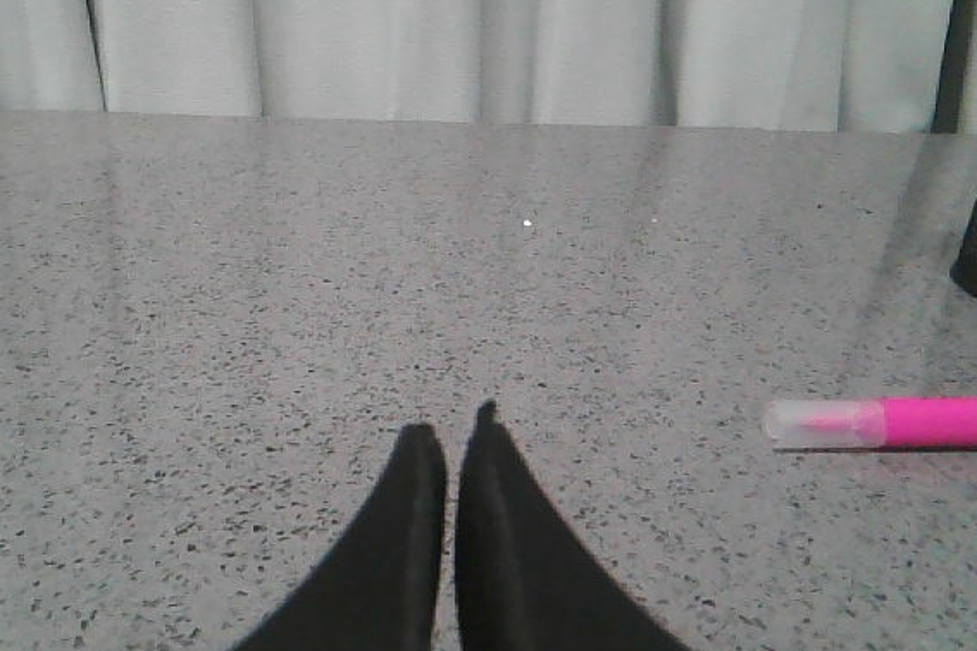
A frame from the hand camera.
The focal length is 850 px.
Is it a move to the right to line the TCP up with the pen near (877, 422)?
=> Yes
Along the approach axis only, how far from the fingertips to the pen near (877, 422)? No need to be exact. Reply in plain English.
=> Close to 0.14 m.
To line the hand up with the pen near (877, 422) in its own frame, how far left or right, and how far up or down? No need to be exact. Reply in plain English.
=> Go 0.14 m to the right and 0.08 m down.
